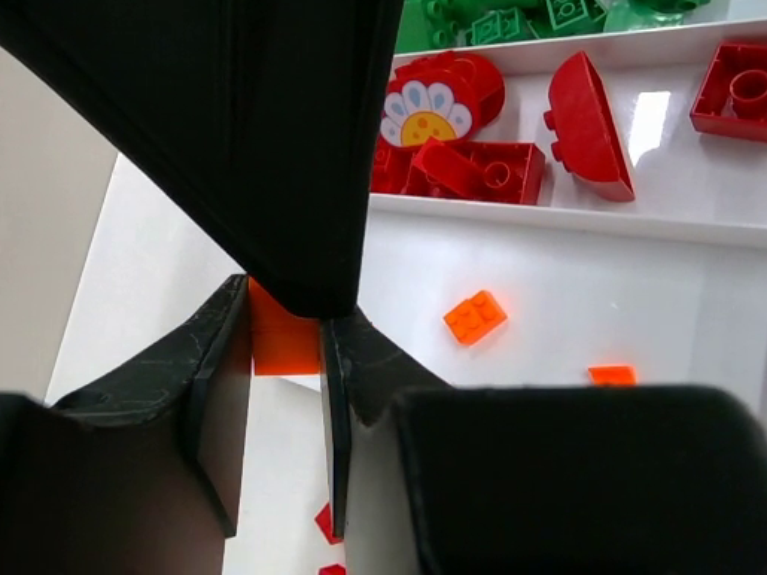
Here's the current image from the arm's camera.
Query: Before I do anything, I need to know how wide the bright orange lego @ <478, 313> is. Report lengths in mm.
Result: roughly 18 millimeters
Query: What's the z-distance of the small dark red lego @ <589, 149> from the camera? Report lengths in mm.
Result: roughly 246 millimeters
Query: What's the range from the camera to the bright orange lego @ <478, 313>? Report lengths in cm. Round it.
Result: roughly 28 centimeters
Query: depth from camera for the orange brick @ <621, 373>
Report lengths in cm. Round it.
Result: roughly 24 centimeters
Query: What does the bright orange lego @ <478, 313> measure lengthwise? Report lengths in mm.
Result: roughly 26 millimeters
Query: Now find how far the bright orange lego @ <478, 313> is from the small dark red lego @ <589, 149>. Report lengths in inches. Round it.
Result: roughly 4 inches
